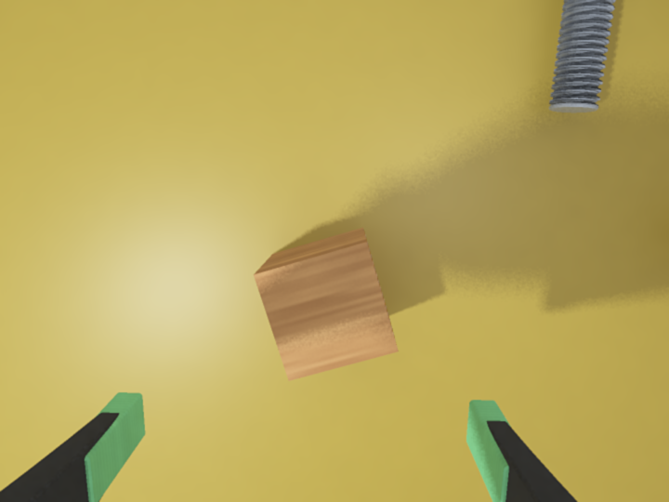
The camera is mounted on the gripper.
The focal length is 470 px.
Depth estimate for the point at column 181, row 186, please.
Close to 0.227 meters.
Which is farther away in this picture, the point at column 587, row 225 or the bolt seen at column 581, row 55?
The point at column 587, row 225 is more distant.
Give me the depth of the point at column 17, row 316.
The camera is 0.242 meters from the point at column 17, row 316.
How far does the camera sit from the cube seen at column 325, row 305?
It's 0.187 meters away.
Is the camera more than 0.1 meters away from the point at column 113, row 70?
yes
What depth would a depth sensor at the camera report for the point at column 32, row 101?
I'd say 0.223 meters.
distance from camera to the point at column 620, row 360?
Close to 0.235 meters.
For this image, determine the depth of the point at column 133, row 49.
The depth is 0.217 meters.
